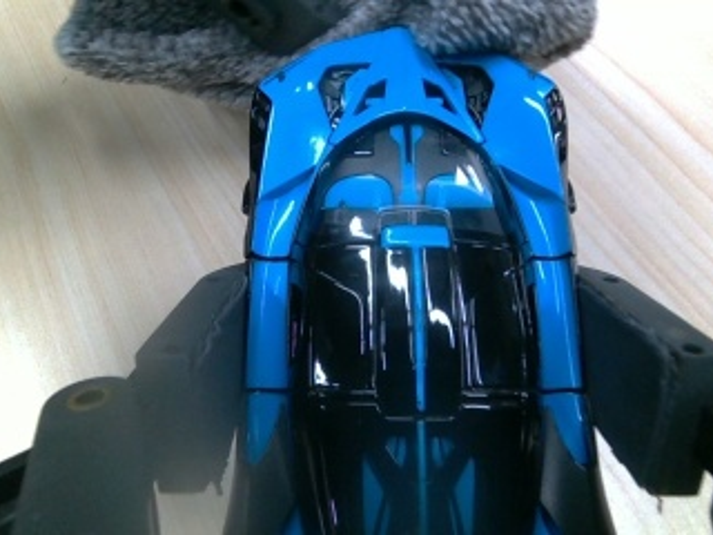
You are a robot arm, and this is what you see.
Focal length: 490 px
> the depth at the spot at pixel (x=564, y=90)?
1. 311mm
2. 192mm
2
> Work out which of the spot at pixel (x=674, y=152) and the spot at pixel (x=504, y=105) is closer to the camera.
1. the spot at pixel (x=674, y=152)
2. the spot at pixel (x=504, y=105)
2
> Find the distance between the spot at pixel (x=190, y=36) and the camera.
1. 196mm
2. 281mm
3. 136mm
3
> Given the spot at pixel (x=618, y=495) and the spot at pixel (x=627, y=114), return the one farther from the camera.
1. the spot at pixel (x=618, y=495)
2. the spot at pixel (x=627, y=114)
2
> What is the distance between the camera and the spot at pixel (x=203, y=440)?
1. 120mm
2. 68mm
2
> If you measured straight from the spot at pixel (x=504, y=105) to the spot at pixel (x=618, y=495) with a ruler, what would you get?
1. 156mm
2. 53mm
3. 76mm
4. 109mm
4
